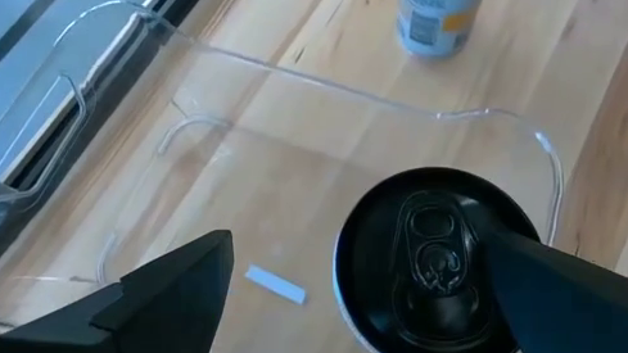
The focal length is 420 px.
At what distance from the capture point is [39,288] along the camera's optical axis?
0.291m

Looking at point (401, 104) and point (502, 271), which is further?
point (401, 104)

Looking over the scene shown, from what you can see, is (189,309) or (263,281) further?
(263,281)

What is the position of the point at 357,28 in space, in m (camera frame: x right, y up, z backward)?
(0.034, 0.114, -0.321)

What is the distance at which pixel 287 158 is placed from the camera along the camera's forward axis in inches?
11.66

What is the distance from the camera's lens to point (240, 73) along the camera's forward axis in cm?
32.2

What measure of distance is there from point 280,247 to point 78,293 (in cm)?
14.2

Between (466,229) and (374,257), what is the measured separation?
0.025 m

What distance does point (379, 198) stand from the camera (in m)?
0.113

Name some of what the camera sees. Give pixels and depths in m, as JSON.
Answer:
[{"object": "soda can", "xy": [436, 270], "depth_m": 0.105}]

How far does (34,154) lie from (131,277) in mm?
290

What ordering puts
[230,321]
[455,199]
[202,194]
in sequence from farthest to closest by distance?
[202,194]
[230,321]
[455,199]

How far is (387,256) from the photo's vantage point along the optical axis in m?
0.108

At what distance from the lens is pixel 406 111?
0.967ft

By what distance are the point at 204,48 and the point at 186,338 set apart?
292mm

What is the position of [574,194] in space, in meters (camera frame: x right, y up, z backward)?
(0.168, -0.012, -0.261)

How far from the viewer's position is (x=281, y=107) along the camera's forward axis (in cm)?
30.9

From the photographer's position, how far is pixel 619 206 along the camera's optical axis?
0.835ft
